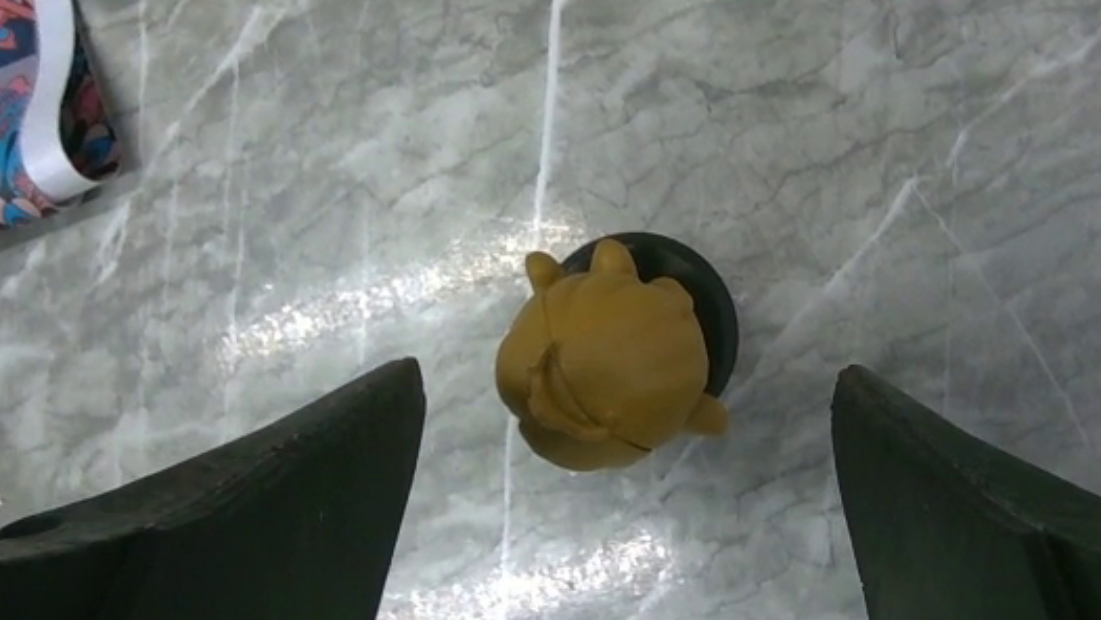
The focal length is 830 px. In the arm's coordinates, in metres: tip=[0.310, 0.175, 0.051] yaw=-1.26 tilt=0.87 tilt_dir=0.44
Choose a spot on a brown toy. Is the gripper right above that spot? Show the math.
Brown toy: at (603, 357)
Where the gripper would land: (620, 387)
Gap right in the image ≈ 0.000 m
Gap up in the image ≈ 0.007 m
Image right, in the arm's axes = (cos(yaw), sin(yaw)) = (cos(-1.26), sin(-1.26)) = (0.306, -0.952)
Image up, in the arm's axes = (-sin(yaw), cos(yaw)) = (0.952, 0.306)
Move = gap right * image right + gap up * image up = 0.000 * (0.306, -0.952) + 0.007 * (0.952, 0.306) = (0.007, 0.002) m
Target = tip + move = (0.310, 0.175) + (0.007, 0.002) = (0.317, 0.177) m
Length of the move = sqrt(0.007^2 + 0.002^2) = 0.007 m
Lined up (within 0.02 m)? 0.007 < 0.02, so yes
